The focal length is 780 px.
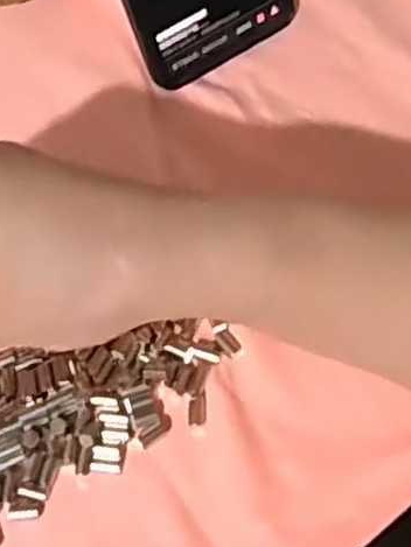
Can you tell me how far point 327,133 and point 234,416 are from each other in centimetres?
12.8

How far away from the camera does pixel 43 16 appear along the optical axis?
14.59 inches

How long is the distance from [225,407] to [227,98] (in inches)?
5.41

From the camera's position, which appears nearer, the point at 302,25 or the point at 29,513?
the point at 29,513

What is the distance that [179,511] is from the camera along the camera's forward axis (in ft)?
0.96

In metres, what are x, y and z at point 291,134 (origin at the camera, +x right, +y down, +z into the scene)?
(0.038, -0.061, 0.338)

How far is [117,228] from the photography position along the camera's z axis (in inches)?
8.97

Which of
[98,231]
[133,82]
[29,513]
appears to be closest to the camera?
[98,231]

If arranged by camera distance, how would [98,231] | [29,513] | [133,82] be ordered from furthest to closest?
[133,82]
[29,513]
[98,231]

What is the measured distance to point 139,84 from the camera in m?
0.35

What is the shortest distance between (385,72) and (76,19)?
15.0 cm

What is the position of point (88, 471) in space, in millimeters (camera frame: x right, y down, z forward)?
(-43, 73, 298)

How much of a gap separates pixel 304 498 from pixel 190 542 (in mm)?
44

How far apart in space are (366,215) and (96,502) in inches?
5.73

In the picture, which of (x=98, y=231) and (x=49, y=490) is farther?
(x=49, y=490)

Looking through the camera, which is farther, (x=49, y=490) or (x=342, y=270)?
(x=49, y=490)

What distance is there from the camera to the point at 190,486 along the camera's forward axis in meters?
0.30

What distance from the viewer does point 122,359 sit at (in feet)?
1.01

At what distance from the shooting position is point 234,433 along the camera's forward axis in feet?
1.00

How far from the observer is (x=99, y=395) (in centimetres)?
30.5

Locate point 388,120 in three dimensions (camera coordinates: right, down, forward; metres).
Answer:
(0.081, -0.068, 0.342)

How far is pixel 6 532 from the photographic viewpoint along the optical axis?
293mm

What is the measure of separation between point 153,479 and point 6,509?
0.179 feet
